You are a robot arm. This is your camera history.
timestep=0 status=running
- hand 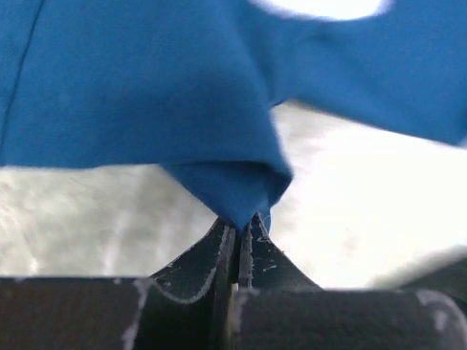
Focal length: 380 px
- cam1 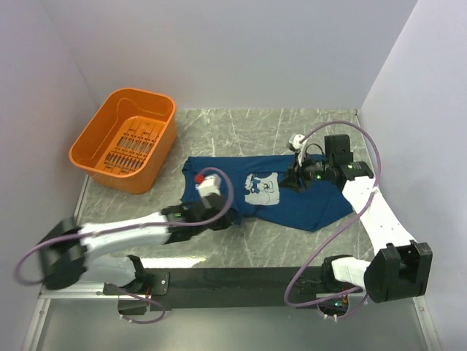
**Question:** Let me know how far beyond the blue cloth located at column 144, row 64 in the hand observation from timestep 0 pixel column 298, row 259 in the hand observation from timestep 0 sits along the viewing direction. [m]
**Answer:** About 0.092 metres.

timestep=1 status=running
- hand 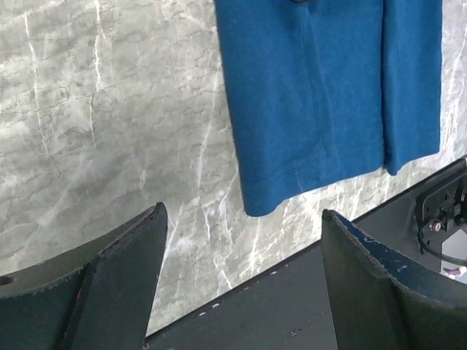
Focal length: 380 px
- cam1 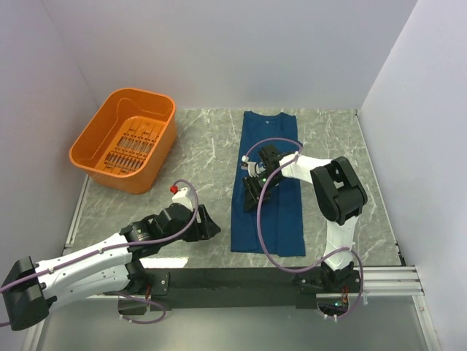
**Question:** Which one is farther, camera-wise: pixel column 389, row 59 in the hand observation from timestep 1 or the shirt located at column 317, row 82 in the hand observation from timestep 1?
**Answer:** Pixel column 389, row 59 in the hand observation from timestep 1.

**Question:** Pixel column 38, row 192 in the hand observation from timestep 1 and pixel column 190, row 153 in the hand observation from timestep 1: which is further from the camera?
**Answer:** Pixel column 190, row 153 in the hand observation from timestep 1.

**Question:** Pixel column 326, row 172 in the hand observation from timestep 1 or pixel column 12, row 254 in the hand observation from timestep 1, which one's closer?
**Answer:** Pixel column 12, row 254 in the hand observation from timestep 1.

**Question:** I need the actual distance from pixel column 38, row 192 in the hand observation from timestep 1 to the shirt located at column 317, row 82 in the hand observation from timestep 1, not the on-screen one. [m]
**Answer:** About 0.194 metres.

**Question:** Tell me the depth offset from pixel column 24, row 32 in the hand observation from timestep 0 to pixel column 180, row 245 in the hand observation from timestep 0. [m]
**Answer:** About 0.072 metres.

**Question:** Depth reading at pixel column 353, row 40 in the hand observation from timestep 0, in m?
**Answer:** About 0.268 metres.

